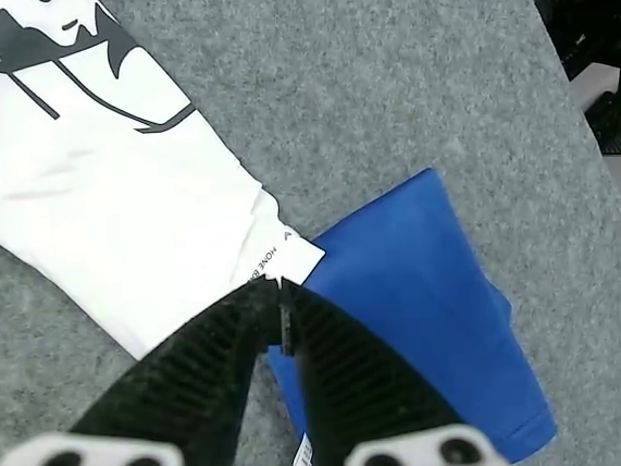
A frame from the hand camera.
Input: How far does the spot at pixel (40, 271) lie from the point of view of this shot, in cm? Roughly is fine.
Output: Approx. 25 cm
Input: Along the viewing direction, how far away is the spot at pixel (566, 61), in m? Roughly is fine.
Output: Approx. 1.16 m
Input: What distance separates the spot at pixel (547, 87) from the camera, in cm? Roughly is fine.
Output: Approx. 36 cm
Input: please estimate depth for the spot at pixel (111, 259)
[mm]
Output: Approx. 262 mm
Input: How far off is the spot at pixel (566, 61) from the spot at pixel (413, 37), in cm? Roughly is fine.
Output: Approx. 103 cm
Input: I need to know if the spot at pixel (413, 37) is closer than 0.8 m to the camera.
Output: Yes
